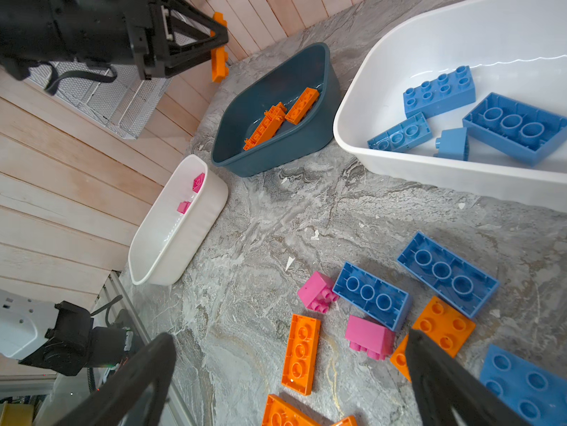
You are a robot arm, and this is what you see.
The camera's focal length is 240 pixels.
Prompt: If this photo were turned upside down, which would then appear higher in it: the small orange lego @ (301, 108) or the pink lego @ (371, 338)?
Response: the pink lego

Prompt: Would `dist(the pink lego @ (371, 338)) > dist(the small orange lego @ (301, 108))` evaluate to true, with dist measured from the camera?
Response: no

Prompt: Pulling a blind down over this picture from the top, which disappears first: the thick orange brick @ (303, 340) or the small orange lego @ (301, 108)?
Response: the small orange lego

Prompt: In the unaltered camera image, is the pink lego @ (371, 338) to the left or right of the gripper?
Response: right

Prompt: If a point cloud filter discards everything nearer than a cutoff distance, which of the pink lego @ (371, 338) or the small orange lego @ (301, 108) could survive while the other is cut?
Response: the small orange lego

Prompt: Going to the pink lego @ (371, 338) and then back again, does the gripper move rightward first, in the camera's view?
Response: yes

